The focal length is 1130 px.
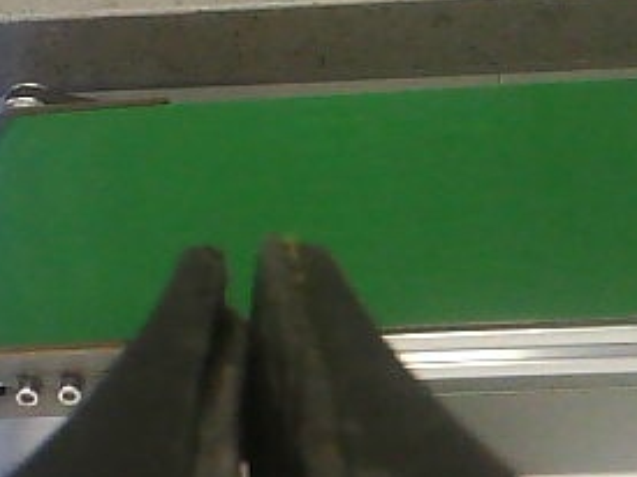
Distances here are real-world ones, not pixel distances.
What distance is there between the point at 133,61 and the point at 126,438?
476 mm

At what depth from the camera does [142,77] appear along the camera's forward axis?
0.54 metres

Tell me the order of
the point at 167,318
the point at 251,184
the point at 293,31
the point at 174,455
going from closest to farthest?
the point at 174,455 < the point at 167,318 < the point at 251,184 < the point at 293,31

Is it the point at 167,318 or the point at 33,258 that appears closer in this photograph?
the point at 167,318

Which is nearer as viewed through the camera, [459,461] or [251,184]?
[459,461]

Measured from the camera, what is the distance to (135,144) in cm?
47.7

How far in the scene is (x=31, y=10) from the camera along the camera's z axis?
1.736 feet

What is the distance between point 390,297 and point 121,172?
0.13m

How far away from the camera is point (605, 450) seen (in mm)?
433

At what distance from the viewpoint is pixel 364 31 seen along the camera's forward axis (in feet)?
1.74

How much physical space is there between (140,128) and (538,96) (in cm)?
17.2

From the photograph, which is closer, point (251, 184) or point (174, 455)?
point (174, 455)

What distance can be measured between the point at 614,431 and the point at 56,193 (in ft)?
0.75

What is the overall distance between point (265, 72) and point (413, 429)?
0.47 meters

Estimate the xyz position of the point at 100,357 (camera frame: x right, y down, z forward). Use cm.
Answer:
(-7.2, 3.9, 38.0)

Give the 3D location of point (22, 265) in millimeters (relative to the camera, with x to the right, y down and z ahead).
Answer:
(-109, 10, 418)

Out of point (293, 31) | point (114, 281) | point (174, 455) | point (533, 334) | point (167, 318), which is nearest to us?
point (174, 455)

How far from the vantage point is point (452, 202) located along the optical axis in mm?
436

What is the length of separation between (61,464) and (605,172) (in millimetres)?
394

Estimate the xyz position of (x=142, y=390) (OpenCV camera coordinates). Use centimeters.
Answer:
(-1.3, 1.1, 8.5)

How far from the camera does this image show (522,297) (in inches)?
15.51

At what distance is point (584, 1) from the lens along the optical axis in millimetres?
525

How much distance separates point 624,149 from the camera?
458 millimetres
